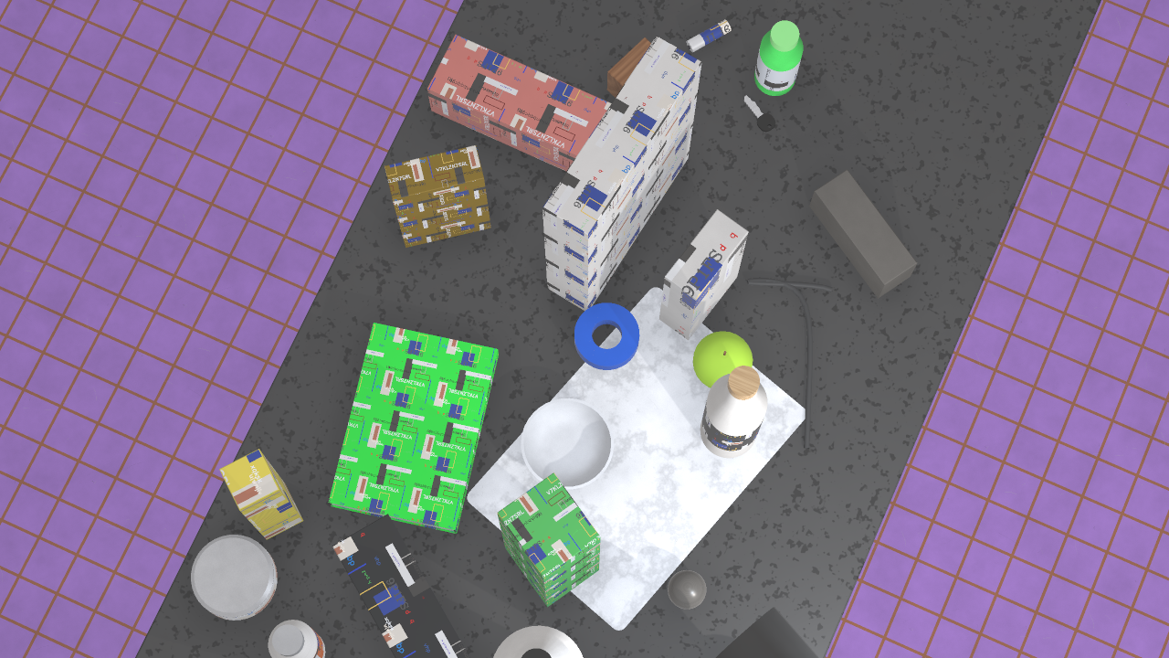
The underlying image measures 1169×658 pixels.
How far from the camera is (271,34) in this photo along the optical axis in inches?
127.11

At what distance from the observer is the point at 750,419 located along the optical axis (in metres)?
2.13

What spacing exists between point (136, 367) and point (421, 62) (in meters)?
0.61

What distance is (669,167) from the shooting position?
7.456ft

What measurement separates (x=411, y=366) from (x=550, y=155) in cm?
27.4

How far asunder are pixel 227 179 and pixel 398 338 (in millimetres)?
976

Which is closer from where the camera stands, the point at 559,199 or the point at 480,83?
the point at 559,199

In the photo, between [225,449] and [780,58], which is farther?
[225,449]

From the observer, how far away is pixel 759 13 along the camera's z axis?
240.0 centimetres

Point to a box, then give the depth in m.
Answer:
[513,103], 2.299 m

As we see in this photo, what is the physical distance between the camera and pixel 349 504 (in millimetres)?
2238

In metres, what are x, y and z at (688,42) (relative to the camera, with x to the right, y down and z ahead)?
(0.114, -0.315, 2.378)

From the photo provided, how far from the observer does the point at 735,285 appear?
2322 mm

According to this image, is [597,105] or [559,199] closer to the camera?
[559,199]

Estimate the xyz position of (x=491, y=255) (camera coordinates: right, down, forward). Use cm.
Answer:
(-10.0, -7.9, 233.1)

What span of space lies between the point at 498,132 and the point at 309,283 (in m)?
0.87

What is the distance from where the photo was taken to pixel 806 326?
2.31m

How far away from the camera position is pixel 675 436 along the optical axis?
7.483 ft
